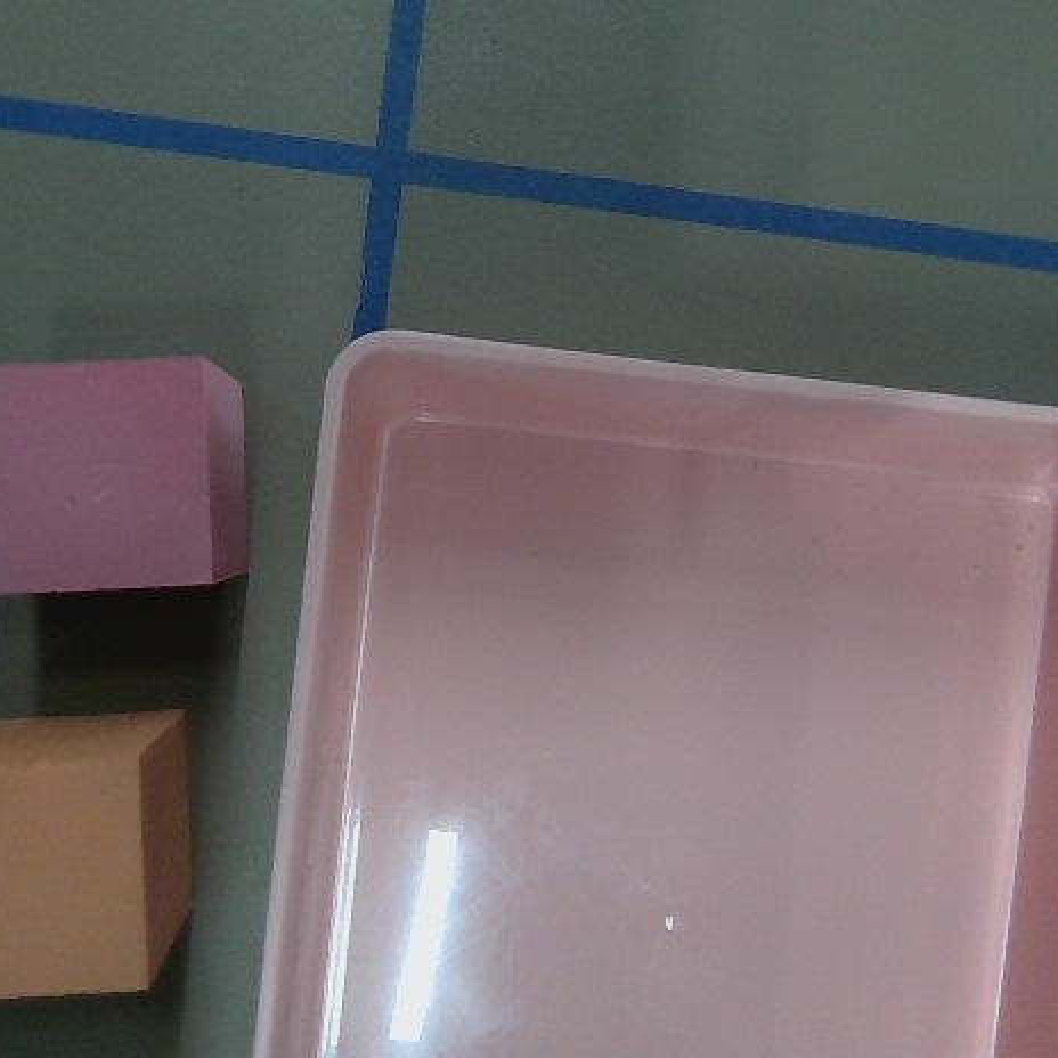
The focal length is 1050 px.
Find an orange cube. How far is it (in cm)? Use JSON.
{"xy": [46, 824], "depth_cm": 27.2}
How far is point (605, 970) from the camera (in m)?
0.345
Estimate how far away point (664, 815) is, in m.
0.345
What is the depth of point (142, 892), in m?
0.274
